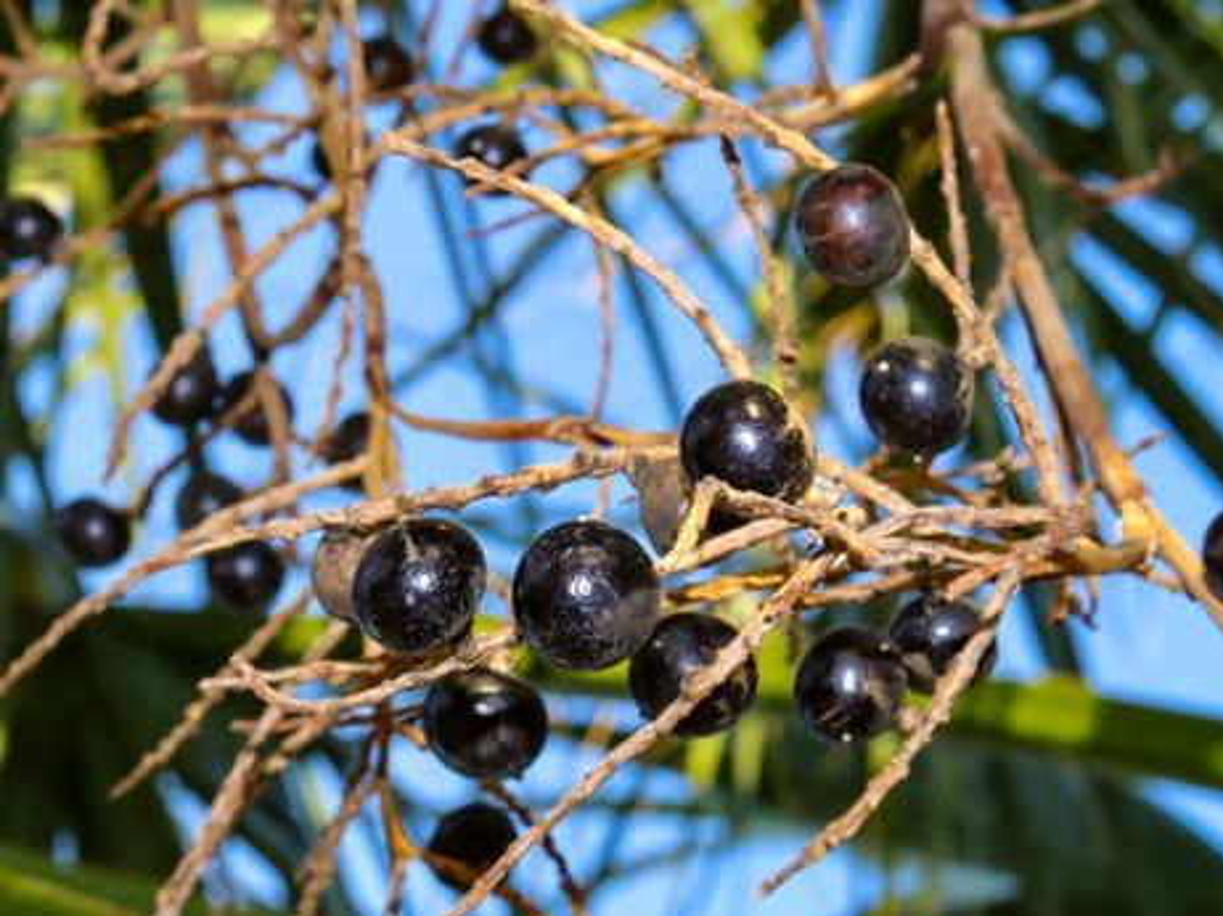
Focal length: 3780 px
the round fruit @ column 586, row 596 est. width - 0.4 inches
